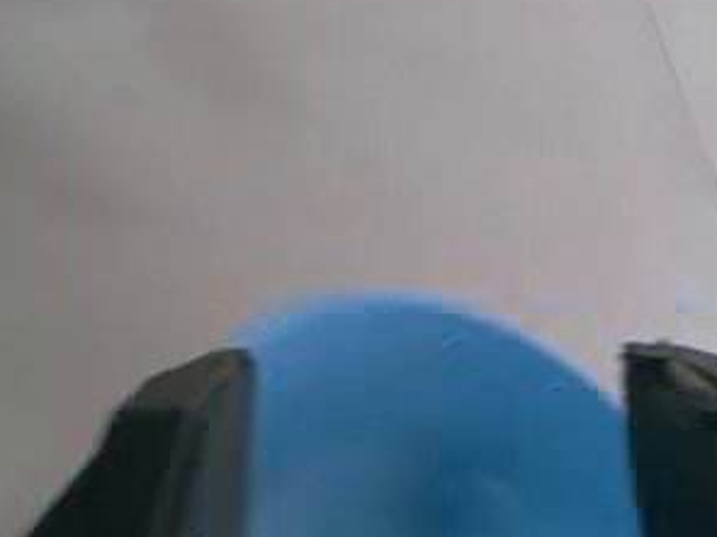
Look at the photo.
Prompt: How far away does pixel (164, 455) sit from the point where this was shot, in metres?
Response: I'd estimate 0.072 m.

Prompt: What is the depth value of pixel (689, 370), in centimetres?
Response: Pixel (689, 370) sits about 8.8 cm away.

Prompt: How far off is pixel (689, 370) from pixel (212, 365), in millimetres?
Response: Roughly 44 mm in a straight line.

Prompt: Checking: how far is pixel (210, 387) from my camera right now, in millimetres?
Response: Its depth is about 82 mm.

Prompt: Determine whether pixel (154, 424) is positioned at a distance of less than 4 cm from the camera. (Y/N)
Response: N

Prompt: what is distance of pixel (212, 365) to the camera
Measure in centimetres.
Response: About 9.0 cm.

